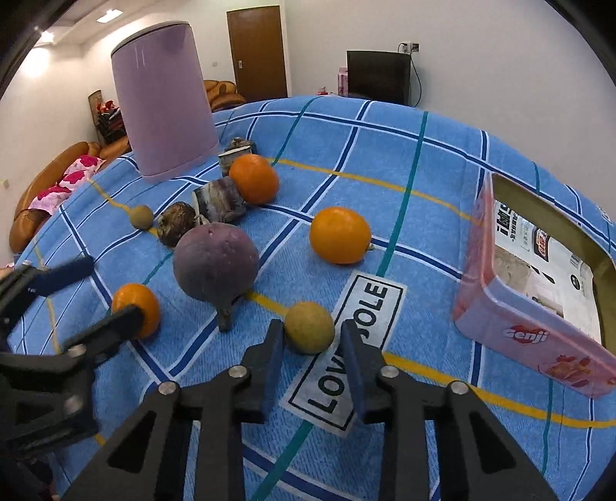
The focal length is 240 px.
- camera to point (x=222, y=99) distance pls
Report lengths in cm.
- Roughly 252.4 centimeters.
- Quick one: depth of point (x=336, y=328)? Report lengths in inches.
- It's about 5.0 inches away.
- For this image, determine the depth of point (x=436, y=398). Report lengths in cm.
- 6.3 centimeters or so.
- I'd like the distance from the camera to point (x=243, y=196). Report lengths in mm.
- Its depth is about 189 millimeters.
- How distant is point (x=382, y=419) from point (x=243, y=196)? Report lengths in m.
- Approximately 0.184 meters.
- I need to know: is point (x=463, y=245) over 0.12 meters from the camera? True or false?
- True.
